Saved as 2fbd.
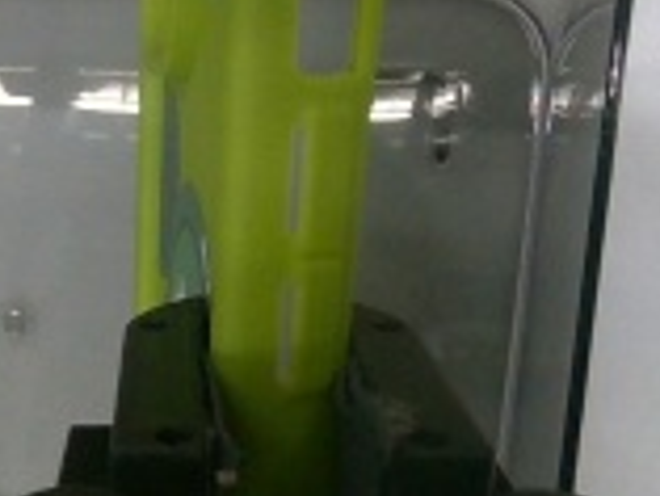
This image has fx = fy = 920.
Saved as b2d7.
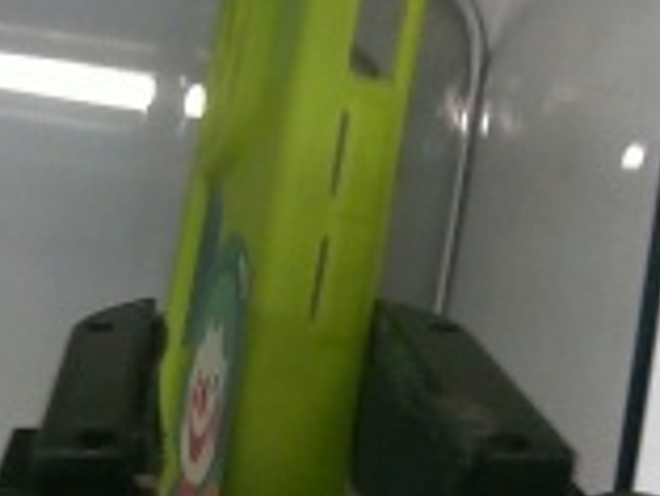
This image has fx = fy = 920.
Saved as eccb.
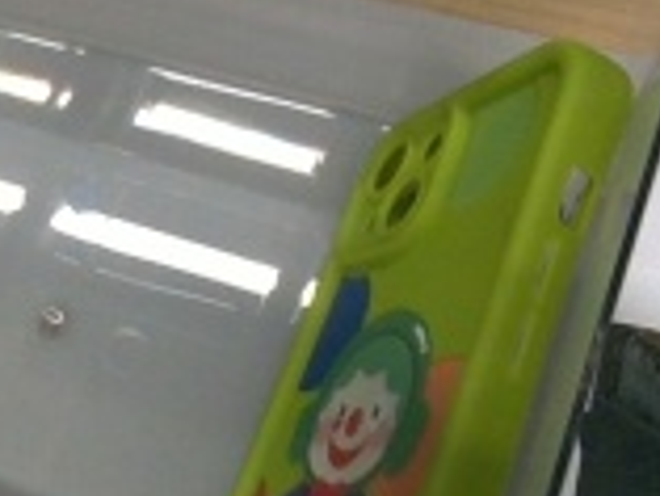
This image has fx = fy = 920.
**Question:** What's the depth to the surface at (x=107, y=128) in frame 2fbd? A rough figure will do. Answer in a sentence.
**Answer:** That's 0.21m.

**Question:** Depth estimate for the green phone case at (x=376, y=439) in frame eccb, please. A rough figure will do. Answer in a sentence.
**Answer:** The green phone case at (x=376, y=439) in frame eccb sits about 0.17m away.

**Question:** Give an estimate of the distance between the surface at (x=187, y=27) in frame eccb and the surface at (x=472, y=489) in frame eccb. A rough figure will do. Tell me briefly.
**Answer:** Straight line: 0.17m.

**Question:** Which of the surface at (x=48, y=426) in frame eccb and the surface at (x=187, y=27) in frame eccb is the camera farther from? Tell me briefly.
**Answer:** The surface at (x=187, y=27) in frame eccb.

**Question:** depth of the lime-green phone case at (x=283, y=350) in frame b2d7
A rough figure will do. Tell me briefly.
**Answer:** Roughly 0.09m from the viewpoint.

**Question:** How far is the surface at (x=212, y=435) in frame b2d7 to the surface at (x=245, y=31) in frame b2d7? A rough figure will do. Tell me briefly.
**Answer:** ~0.07m

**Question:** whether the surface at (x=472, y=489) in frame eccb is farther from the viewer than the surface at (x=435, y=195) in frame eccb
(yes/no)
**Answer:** No

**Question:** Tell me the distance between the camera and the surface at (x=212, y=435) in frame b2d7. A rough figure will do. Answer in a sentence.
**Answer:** I'd estimate 0.10m.

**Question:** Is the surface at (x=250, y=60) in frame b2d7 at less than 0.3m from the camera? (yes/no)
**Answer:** Yes

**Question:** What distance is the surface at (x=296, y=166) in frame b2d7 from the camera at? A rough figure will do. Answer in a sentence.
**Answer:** Its depth is about 0.09m.

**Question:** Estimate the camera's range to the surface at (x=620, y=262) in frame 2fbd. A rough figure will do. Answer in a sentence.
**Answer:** Its depth is about 0.19m.

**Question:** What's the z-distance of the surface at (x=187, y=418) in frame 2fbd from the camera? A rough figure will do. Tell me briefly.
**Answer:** About 0.08m from the camera.

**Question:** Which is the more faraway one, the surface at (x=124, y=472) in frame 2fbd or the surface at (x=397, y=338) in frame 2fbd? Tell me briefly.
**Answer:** Looks like the surface at (x=397, y=338) in frame 2fbd.

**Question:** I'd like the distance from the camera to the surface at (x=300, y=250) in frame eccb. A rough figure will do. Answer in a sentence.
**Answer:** The depth is 0.24m.

